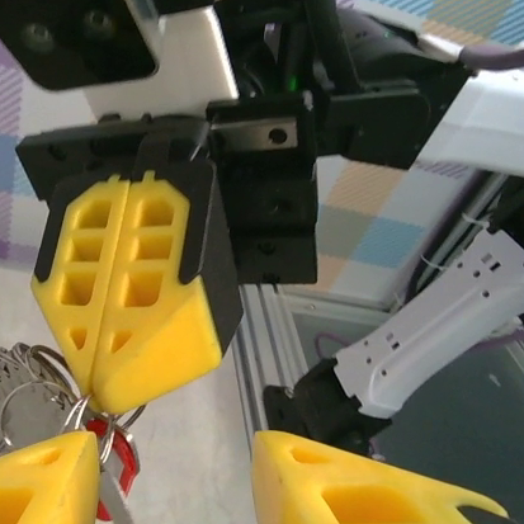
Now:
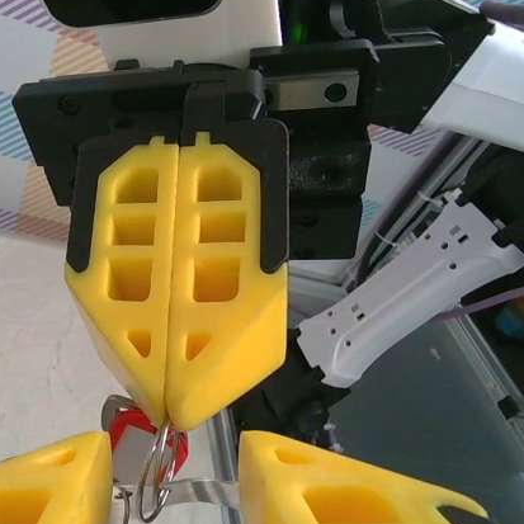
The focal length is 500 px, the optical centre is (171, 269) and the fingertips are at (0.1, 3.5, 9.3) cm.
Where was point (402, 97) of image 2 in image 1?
[385, 138]
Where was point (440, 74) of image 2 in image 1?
[420, 117]
